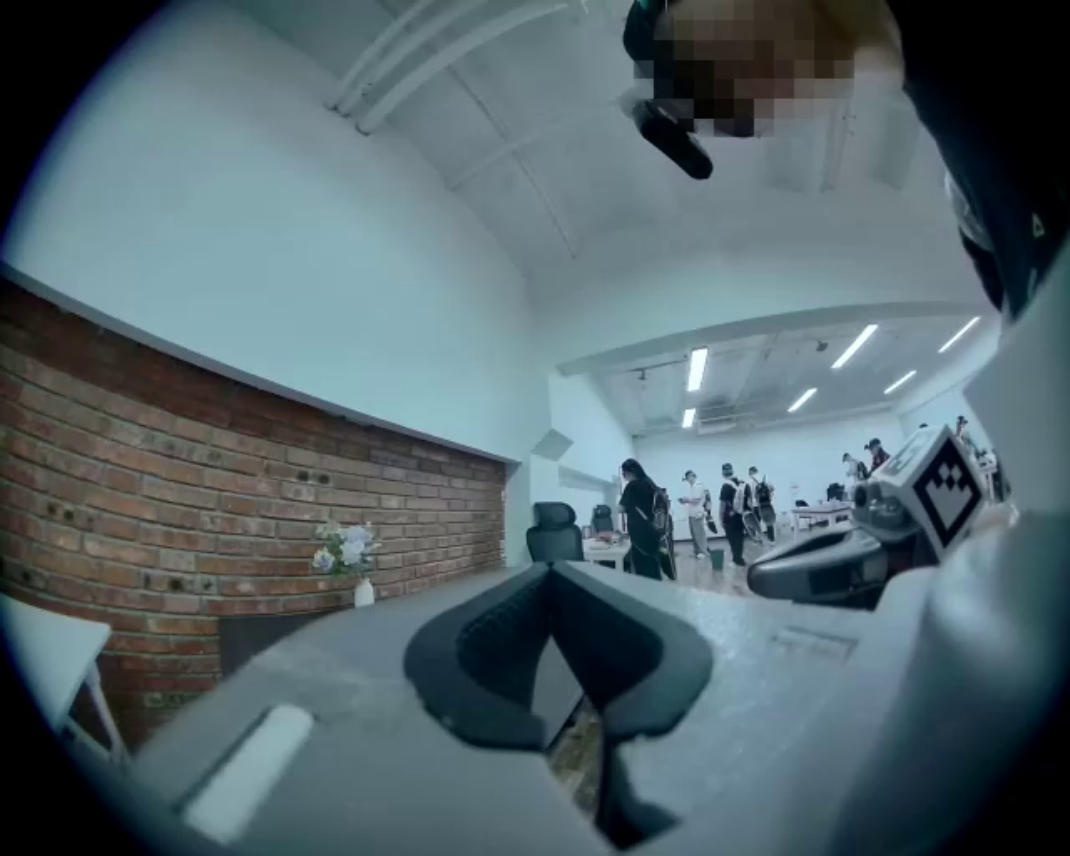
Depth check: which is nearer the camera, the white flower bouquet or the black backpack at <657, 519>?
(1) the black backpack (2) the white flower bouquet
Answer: (2) the white flower bouquet
